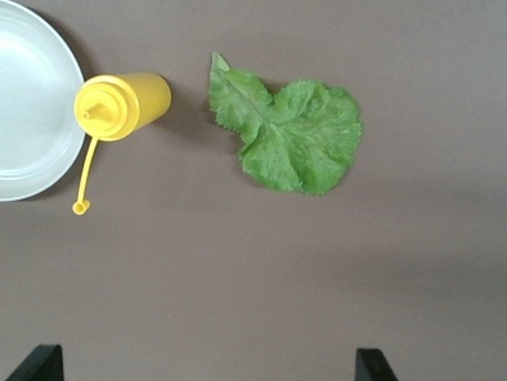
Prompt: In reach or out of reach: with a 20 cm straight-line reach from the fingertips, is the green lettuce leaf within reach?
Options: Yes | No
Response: No

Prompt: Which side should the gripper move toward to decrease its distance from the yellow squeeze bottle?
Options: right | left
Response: left

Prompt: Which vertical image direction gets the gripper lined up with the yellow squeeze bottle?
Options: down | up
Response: up

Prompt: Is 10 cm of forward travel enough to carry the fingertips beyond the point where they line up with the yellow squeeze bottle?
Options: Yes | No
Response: No

